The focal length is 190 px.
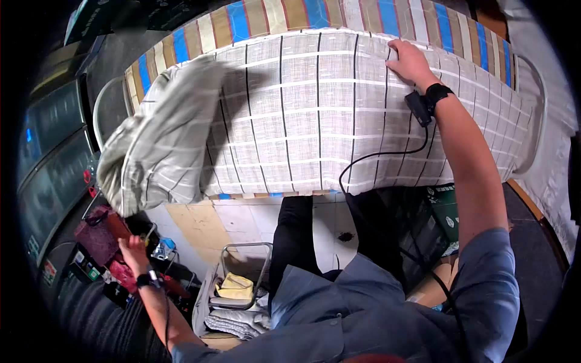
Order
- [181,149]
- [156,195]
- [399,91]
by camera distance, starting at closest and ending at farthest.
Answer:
1. [181,149]
2. [399,91]
3. [156,195]

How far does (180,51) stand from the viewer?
41.6cm

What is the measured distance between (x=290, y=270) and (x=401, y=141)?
0.526m

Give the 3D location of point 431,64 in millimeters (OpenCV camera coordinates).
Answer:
(382, -339, 364)

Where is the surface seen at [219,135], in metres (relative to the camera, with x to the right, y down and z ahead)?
(-0.266, -0.146, 0.550)

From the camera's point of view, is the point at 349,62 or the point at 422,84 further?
the point at 349,62

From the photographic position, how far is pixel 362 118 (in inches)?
18.56

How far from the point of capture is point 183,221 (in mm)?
1568

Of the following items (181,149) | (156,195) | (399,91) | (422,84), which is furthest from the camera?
(156,195)

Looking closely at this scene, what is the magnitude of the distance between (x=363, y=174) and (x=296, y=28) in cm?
48.7

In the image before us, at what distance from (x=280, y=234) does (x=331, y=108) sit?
443 millimetres

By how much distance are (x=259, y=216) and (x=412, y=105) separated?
1.309 metres

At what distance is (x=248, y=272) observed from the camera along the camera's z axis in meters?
1.833

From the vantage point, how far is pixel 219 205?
4.482 feet

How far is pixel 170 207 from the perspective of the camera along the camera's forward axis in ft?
4.806

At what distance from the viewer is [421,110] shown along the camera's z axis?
289mm

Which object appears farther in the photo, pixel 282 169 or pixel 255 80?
pixel 282 169

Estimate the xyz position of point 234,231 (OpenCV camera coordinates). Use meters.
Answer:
(-0.598, 0.463, 1.551)

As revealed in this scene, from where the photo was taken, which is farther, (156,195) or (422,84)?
(156,195)

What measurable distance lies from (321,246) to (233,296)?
857mm

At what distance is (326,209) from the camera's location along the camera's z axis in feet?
4.201

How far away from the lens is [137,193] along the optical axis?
0.408 metres

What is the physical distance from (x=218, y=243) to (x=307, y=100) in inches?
67.34
